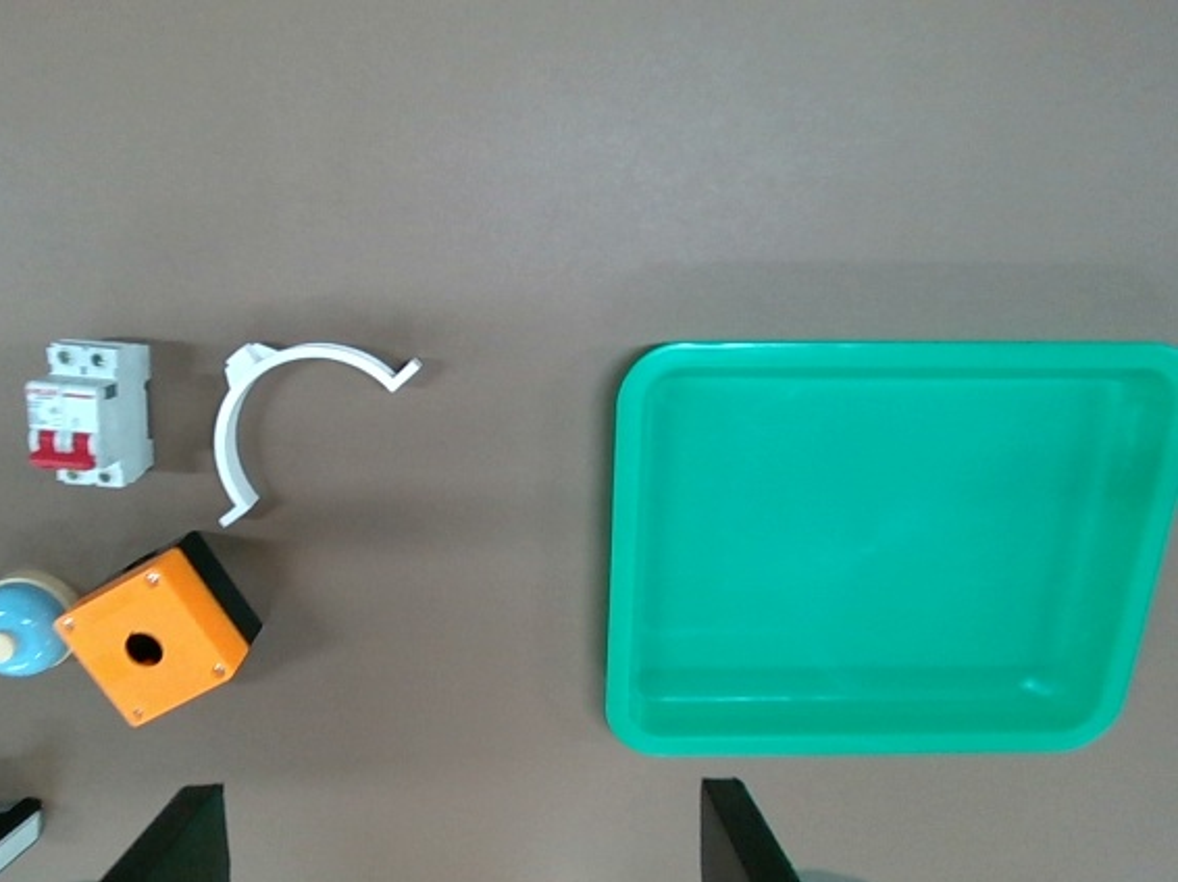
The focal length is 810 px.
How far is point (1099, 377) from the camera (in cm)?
46.6
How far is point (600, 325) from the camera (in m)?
0.460
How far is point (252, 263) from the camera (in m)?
0.448
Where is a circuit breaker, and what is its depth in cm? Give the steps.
Position in the image: (88, 437)
Endpoints: (28, 415), (147, 410)
Span in pixels = sqrt((147 - 28)**2 + (415 - 410)**2) = 119 px
Actual span ~ 6.1 cm
Depth = focal length * actual span / span in pixels = 810 * 6.1 / 119 = 41.5 cm
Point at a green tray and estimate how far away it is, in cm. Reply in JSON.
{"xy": [889, 546], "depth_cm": 50.3}
